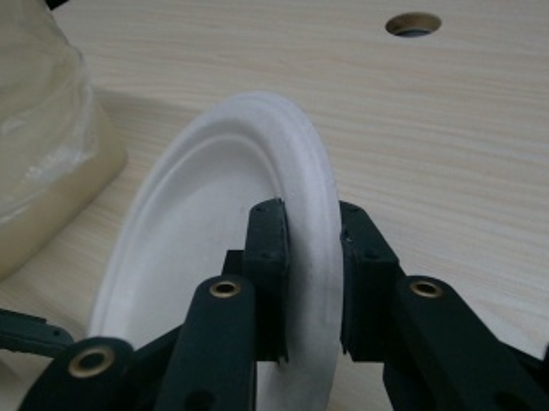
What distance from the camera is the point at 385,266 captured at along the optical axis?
0.073 metres

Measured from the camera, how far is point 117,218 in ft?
0.832

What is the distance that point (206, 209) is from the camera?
0.183 metres

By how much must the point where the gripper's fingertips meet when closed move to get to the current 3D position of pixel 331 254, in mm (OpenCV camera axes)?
(5, 4, -30)

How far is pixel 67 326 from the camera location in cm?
20.7

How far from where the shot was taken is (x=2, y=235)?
0.224m

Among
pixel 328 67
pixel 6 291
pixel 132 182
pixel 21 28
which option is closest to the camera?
pixel 21 28

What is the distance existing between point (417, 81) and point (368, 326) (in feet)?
0.854

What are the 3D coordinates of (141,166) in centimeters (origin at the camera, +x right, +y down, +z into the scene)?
(-10.2, -3.0, 28.5)

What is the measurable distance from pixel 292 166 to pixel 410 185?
146 millimetres

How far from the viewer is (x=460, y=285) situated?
0.180 meters

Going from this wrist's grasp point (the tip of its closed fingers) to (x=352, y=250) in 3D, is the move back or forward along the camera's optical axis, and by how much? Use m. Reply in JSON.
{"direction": "back", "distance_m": 0.035}

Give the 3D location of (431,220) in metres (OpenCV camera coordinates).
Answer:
(0.087, 0.008, 0.206)

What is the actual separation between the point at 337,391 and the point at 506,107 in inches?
8.54

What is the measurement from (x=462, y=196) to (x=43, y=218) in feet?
0.853

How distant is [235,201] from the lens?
17.0cm

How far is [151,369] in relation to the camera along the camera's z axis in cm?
6.1

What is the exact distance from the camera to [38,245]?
0.806 ft

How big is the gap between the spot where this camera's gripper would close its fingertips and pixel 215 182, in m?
0.082

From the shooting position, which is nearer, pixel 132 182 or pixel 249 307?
pixel 249 307

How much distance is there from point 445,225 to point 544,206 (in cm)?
5.3

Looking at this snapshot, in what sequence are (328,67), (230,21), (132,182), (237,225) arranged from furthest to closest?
(230,21) → (328,67) → (132,182) → (237,225)

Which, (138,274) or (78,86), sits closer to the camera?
(138,274)

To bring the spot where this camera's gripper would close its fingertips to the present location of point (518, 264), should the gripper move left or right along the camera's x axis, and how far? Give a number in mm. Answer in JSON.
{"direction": "right", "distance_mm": 111}

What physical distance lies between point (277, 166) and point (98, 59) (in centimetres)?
40.5

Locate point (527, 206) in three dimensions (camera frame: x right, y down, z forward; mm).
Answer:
(136, 0, 201)

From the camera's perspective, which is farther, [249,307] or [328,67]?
[328,67]
